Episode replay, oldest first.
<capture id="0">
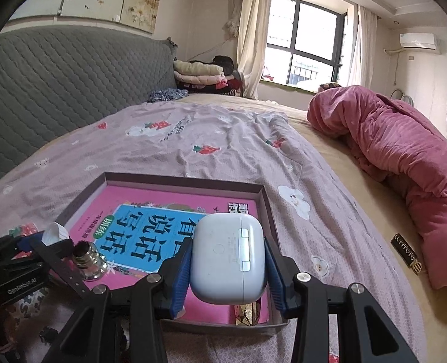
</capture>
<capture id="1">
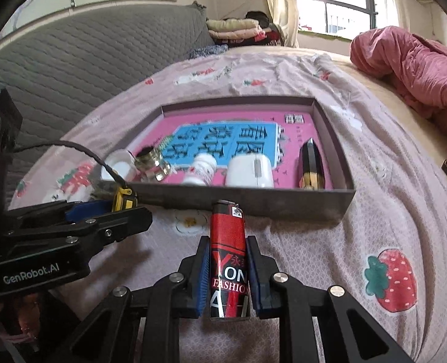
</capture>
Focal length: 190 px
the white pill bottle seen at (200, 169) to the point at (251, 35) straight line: 1889 mm
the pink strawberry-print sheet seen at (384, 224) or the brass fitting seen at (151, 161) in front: the pink strawberry-print sheet
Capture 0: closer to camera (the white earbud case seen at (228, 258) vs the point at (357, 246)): the white earbud case seen at (228, 258)
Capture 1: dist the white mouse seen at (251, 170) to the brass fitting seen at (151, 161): 115 mm
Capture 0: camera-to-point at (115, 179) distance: 318 mm
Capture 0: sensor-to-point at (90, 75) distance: 653 mm
